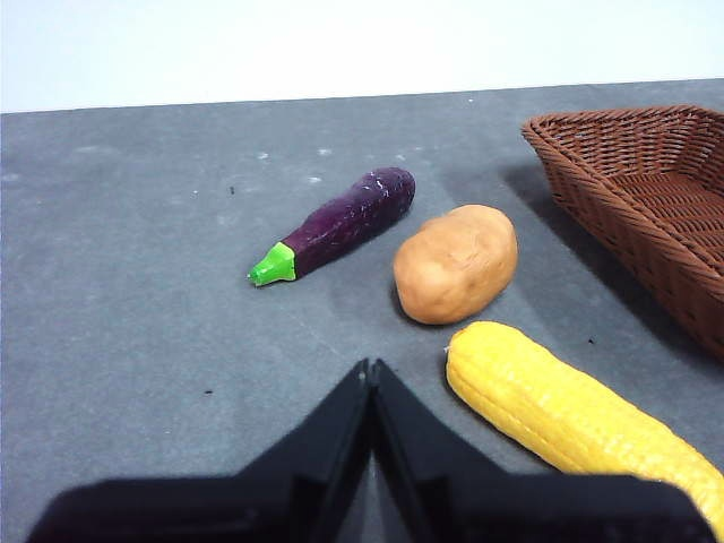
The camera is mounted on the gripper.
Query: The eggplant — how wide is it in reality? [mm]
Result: Approximately 39 mm
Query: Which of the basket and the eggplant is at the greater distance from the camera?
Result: The basket
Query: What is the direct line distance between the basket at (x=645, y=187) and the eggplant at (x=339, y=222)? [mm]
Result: Approximately 284 mm
